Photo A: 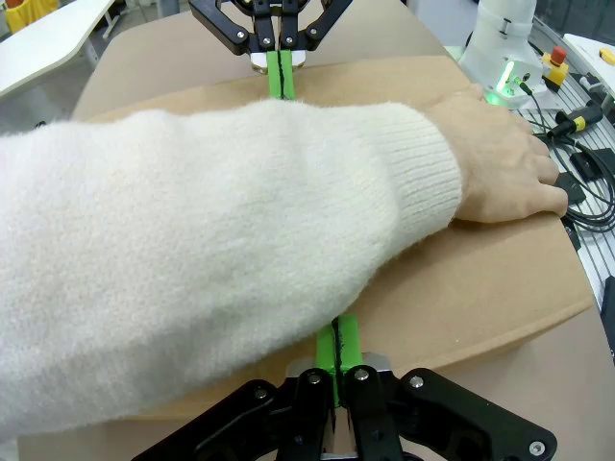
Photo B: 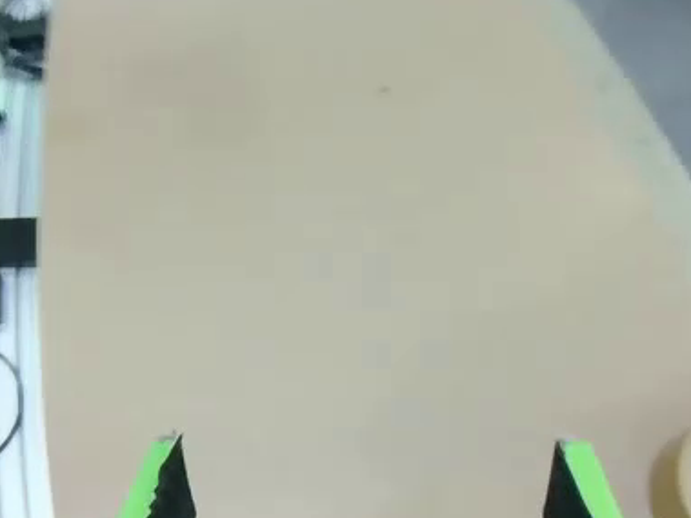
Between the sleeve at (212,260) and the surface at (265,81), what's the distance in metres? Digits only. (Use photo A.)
0.219
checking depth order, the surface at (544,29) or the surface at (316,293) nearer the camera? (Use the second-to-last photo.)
surface at (316,293)
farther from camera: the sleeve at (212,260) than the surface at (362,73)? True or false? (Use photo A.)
false
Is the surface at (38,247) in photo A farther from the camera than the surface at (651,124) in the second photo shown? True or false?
false
